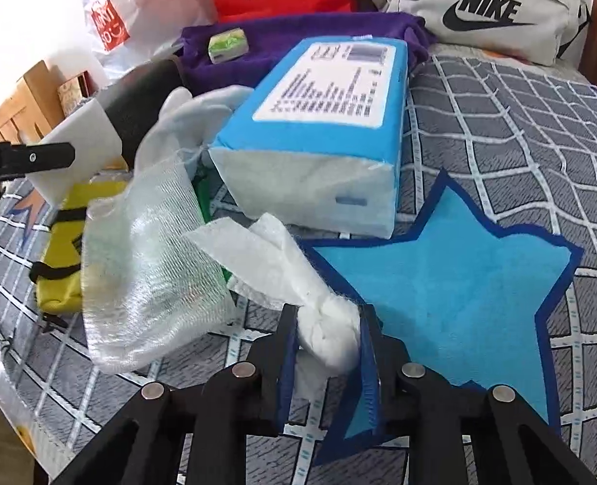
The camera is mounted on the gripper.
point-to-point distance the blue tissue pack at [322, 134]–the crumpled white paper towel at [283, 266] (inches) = 2
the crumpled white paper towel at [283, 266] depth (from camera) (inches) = 5
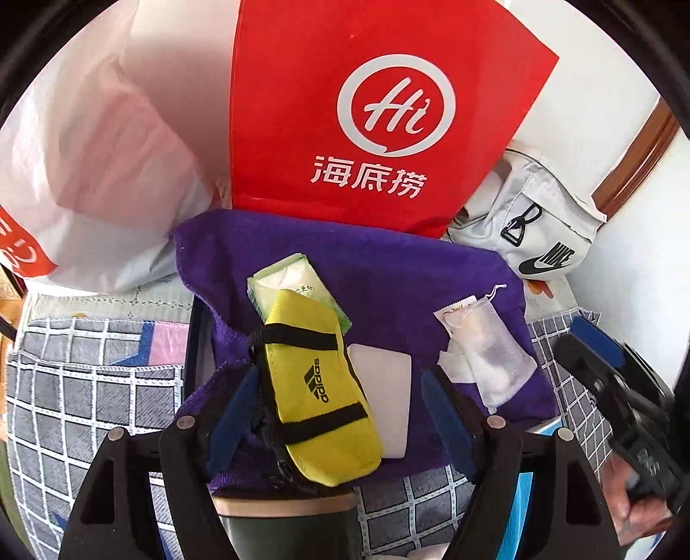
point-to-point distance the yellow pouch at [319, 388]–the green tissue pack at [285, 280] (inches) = 4
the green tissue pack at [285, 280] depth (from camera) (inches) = 8
